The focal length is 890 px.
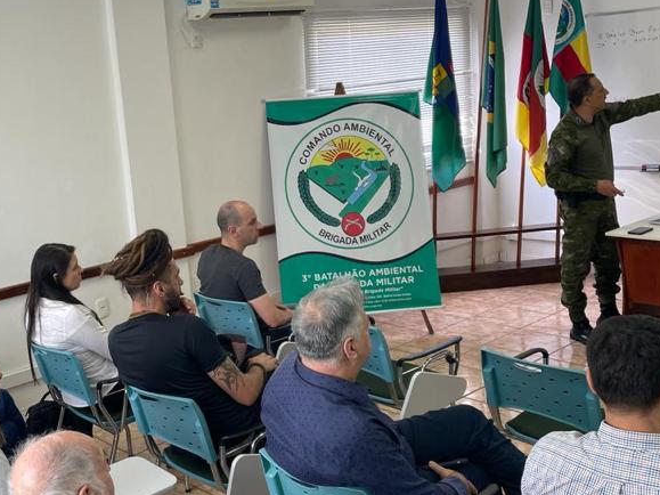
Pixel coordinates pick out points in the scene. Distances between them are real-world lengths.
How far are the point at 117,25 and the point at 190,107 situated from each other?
794 millimetres

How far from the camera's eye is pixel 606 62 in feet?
23.8

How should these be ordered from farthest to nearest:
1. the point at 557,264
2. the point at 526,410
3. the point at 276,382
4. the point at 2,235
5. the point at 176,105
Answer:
the point at 557,264 > the point at 176,105 > the point at 2,235 > the point at 526,410 > the point at 276,382

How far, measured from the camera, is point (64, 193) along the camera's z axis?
199 inches

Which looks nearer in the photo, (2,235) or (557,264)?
(2,235)

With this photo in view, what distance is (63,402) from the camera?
3.86m

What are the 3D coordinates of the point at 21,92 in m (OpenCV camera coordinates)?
(-1.71, -0.86, 4.79)

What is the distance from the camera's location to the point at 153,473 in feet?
8.29

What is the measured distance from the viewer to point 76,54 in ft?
16.6

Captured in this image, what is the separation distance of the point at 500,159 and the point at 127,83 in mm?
3234

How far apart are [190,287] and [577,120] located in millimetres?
2626

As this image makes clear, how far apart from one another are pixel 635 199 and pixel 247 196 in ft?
10.4

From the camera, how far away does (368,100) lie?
619 cm

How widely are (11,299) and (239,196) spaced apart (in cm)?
189

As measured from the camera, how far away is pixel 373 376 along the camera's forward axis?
13.1 ft

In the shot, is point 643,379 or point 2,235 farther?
point 2,235

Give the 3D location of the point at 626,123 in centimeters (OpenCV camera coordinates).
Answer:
(228, -96, 724)

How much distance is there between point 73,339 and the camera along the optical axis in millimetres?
3692

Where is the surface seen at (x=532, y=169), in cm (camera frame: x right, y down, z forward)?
(159, -62, 726)

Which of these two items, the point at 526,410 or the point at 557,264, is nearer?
the point at 526,410

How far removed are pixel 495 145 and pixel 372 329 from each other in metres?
3.97

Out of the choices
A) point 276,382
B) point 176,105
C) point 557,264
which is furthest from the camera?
point 557,264

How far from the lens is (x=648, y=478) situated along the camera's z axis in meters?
1.92
